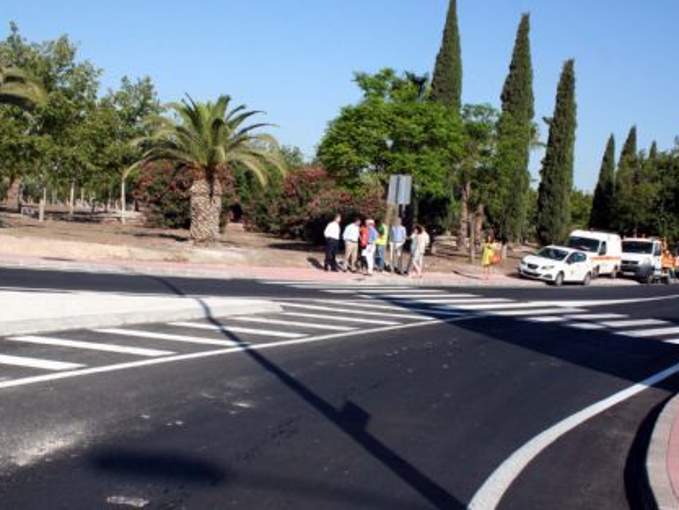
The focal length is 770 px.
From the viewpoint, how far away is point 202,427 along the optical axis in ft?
20.7

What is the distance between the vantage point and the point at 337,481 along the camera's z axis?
5350 mm

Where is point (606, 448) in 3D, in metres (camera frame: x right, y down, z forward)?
(2.39, 1.75, 7.11)

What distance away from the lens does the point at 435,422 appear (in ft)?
23.9

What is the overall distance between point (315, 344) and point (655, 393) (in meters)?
4.50

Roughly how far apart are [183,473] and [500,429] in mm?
3352

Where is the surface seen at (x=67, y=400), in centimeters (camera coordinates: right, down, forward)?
(-244, 130, 675)

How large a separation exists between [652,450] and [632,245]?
3914cm

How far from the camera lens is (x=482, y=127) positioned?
4000 cm

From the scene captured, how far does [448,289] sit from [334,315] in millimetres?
11140

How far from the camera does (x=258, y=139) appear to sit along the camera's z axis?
3049 cm

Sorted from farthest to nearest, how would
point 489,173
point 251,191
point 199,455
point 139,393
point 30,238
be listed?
point 251,191, point 489,173, point 30,238, point 139,393, point 199,455

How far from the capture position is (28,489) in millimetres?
4577

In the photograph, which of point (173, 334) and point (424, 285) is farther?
point (424, 285)

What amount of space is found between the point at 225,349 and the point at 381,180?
26.3 meters

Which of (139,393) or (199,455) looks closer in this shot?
(199,455)

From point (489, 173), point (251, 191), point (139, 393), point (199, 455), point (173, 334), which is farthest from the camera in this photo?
point (251, 191)

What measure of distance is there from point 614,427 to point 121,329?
6661 millimetres

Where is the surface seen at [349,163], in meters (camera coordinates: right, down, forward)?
(0.41, -4.07, 34.97)

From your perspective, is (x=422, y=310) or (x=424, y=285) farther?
(x=424, y=285)

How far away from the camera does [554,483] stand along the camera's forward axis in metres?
5.91

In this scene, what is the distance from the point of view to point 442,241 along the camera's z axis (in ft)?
212

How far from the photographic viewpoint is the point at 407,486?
17.8 ft
